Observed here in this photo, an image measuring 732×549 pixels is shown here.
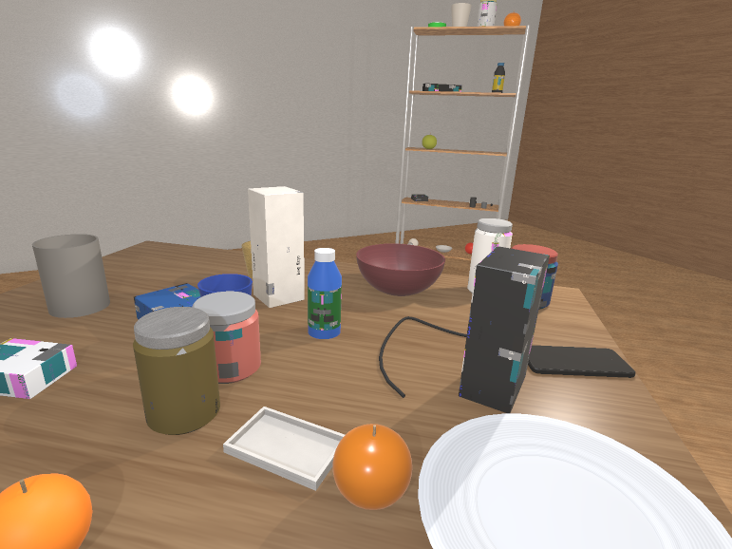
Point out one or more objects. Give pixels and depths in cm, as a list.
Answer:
- tray (286,446): 42.4 cm
- jar (177,369): 40.7 cm
- box (277,244): 70.9 cm

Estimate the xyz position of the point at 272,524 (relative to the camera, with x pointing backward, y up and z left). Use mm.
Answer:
(-345, -206, 77)

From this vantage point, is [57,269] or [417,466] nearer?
[417,466]

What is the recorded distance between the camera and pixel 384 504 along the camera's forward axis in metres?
0.342

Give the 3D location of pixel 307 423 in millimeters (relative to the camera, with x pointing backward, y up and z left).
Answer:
(-447, -158, 62)

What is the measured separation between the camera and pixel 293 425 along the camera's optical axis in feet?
1.491

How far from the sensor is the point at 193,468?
1.300ft

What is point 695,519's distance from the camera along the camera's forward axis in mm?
353

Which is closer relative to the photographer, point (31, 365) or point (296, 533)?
point (296, 533)

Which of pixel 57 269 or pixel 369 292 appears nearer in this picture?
pixel 57 269

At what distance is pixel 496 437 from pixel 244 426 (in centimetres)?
26.1

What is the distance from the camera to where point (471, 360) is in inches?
19.53

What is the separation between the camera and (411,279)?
0.752m

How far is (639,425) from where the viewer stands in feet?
1.585

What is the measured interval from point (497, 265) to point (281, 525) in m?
0.324

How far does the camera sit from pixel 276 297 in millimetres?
739

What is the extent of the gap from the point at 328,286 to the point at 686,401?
167.8cm

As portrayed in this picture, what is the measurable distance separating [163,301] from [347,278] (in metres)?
0.364
